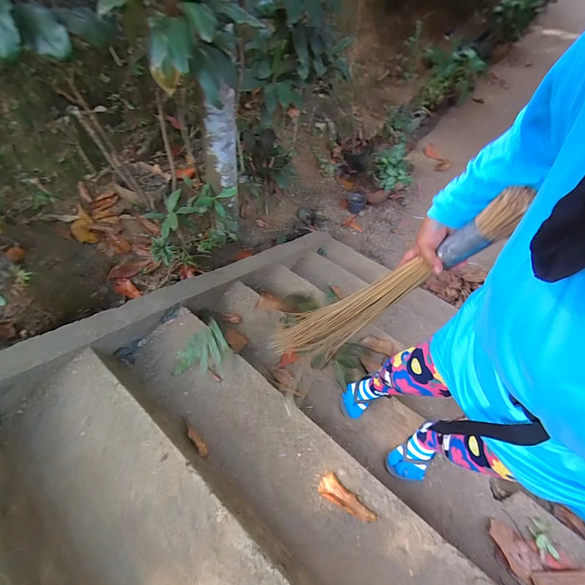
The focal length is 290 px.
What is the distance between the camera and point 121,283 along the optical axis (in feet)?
4.691

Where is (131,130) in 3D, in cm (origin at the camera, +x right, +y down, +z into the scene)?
(-89.5, -90.3, 159.1)

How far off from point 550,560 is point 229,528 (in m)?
0.961

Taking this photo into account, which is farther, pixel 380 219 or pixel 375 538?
pixel 380 219

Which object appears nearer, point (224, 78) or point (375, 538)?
point (375, 538)

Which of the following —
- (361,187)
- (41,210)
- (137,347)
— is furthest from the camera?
(361,187)

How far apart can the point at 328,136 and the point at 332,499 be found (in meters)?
2.682

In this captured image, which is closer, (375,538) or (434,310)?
(375,538)

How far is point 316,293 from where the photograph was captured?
1576 millimetres

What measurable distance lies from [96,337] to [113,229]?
748 mm

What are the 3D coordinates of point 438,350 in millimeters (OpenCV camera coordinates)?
(298, 118, 585)

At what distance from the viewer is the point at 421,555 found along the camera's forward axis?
75.0cm

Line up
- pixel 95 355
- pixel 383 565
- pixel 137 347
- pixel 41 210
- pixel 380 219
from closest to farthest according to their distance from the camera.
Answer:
pixel 383 565 → pixel 95 355 → pixel 137 347 → pixel 41 210 → pixel 380 219

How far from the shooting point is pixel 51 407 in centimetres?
81.3

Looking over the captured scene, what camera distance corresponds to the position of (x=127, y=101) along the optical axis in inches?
62.07

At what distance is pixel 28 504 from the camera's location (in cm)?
66.9

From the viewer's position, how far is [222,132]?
4.200 feet

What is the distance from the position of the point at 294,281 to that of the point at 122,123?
4.144 feet

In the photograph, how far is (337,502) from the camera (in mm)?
812

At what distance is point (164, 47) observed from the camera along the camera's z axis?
0.684 m

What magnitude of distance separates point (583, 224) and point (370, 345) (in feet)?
4.059

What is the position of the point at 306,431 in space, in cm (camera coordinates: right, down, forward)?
(4.4, 44.9, 92.3)

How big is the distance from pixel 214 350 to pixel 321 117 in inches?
92.18
